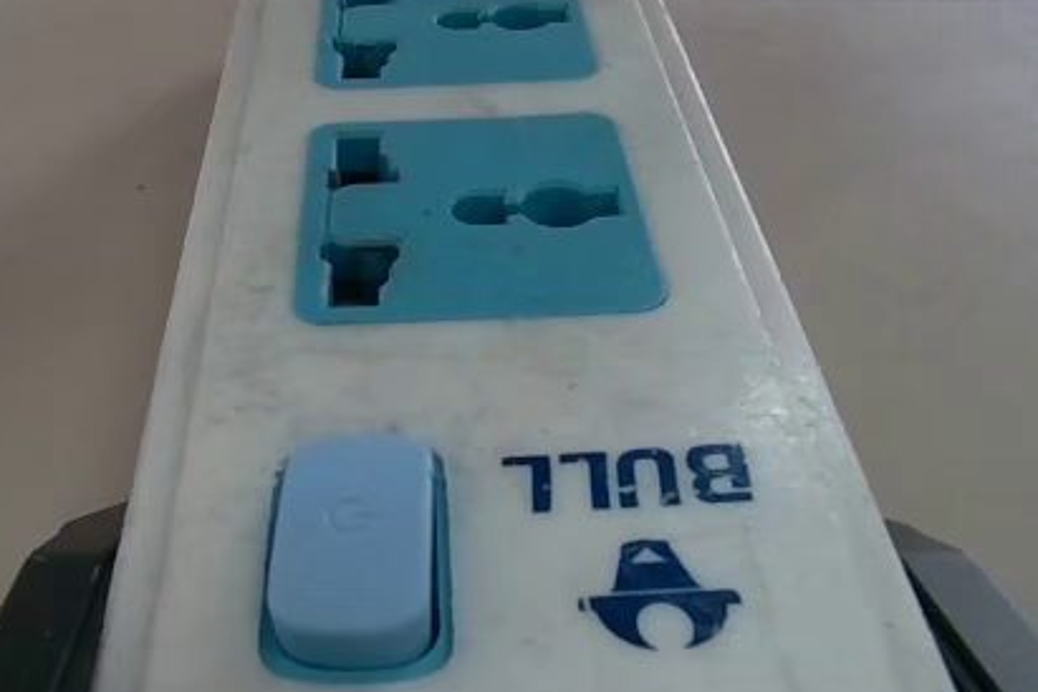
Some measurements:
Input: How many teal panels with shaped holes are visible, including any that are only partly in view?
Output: Two panels
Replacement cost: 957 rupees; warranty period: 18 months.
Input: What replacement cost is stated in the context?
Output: The stated replacement cost is 957 rupees.
Input: How far should the jaws open to grab the blue end switch @ x=354, y=556? Tell me briefly.
Output: In reality, the blue end switch @ x=354, y=556 is 1.2 cm wide.
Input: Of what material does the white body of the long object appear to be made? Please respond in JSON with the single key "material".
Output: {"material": "plastic"}
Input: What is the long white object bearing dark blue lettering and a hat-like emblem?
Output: It is a power strip.
